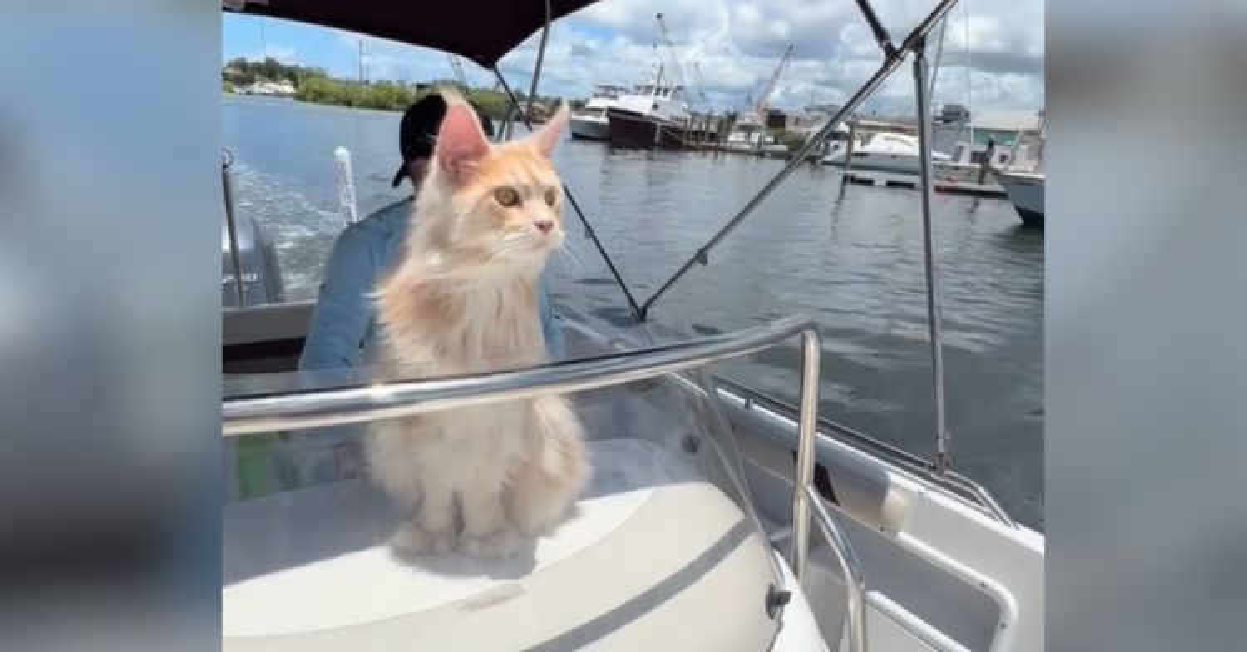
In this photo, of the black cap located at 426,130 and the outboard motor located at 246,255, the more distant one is the outboard motor.
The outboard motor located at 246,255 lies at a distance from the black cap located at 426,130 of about 1.91 metres.
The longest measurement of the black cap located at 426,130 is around 0.30 metres.
